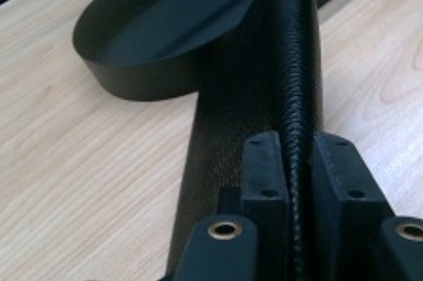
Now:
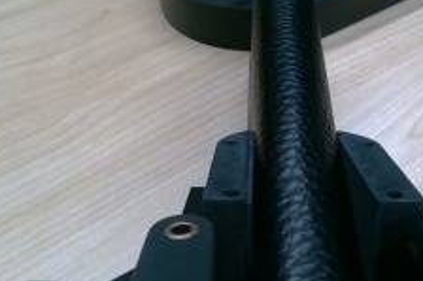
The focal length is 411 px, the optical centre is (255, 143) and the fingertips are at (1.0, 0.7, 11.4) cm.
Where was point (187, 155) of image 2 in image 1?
[111, 223]
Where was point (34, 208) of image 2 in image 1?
out of view
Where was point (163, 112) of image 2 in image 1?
[91, 182]
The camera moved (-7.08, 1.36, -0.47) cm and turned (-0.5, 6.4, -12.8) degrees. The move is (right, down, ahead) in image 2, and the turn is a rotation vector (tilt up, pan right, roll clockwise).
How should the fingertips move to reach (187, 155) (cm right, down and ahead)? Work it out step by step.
In image 1: (111, 223)
Lens distortion: small
Without the rotation = (111, 223) rotated by (0.5, -6.4, 12.8) degrees = (43, 182)
Disparity in x = 43 - 187 = -144 px
Pixels from centre = 43 - 255 = -212 px
Depth = (focal length × move right - pixels from centre × move ahead) / disparity = (411 × (-7.08) - (-212) × (-0.47)) / (-144) = (-2909.88 - 99.64) / (-144) = -3009.52 / (-144) = 20.9 cm
Right of the camera = (x - centre x) × depth / focal length = (187 - 255) × 20.9 / 411 = -3.5 cm
Down from the camera = (y - centre y) × depth / focal length = (155 - 143) × 20.9 / 411 = 0.6 cm
From the fingertips = (right, down, depth) - fingertips = (-3.5, 0.6, 20.9) - (1.0, 0.7, 11.4) = (-4.5, -0.1, 9.5) cm
Would closing now pinch that exact spot? no
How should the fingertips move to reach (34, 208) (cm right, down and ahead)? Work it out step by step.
In image 1: out of view, so can't triangulate
Depth by eye ≈ 18.7 cm
Right of the camera = (x - centre x) × depth / focal length = (34 - 255) × 18.7 / 411 = -10.1 cm
Down from the camera = (y - centre y) × depth / focal length = (208 - 143) × 18.7 / 411 = 3.0 cm
From the fingertips = (right, down, depth) - fingertips = (-10.1, 3.0, 18.7) - (1.0, 0.7, 11.4) = (-11.1, 2.3, 7.3) cm
Would closing now pinch that exact spot? no
